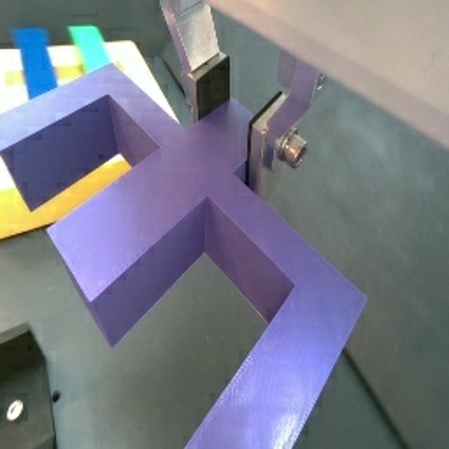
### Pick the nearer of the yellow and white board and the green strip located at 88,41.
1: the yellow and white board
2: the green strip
1

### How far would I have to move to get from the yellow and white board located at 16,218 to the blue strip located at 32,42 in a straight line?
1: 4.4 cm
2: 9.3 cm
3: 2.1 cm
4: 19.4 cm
4

